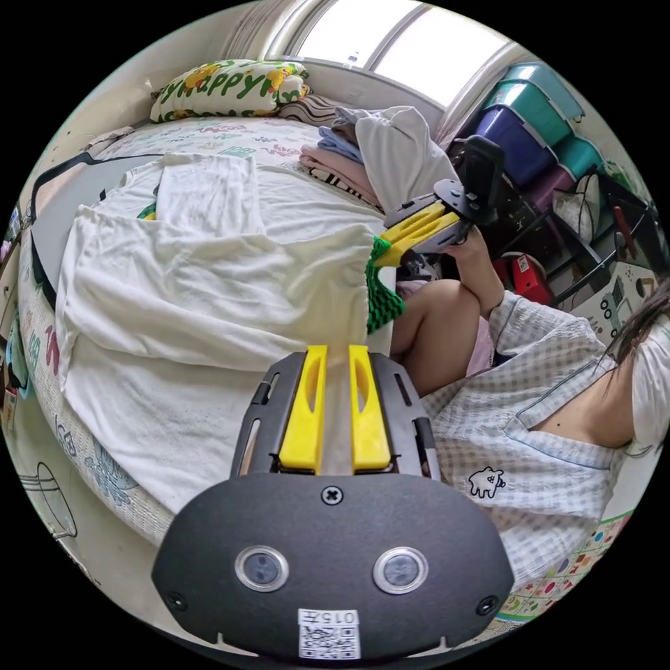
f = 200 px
Distance of the point at <192, 293> relative to the point at <171, 252>? I need it in cm. Just the number. 7.2
Distance of the point at <235, 396> relative to the point at <295, 429>? I need it in cm. Just the number. 10.5
Distance of the point at <168, 407> relative to the point at <321, 222>? I need it in cm. Just the number. 31.2
I want the depth gap: how far behind the point at <295, 429> is the point at <168, 407>? I need it in cm. Just the number. 5.2
please estimate depth for the point at <192, 293>
I need it in cm. Just the number. 16.1
The point at <495, 249> — depth? I need it in cm. Just the number. 74.5
Range to the point at <235, 396>? I need it in cm. Just the number. 14.8
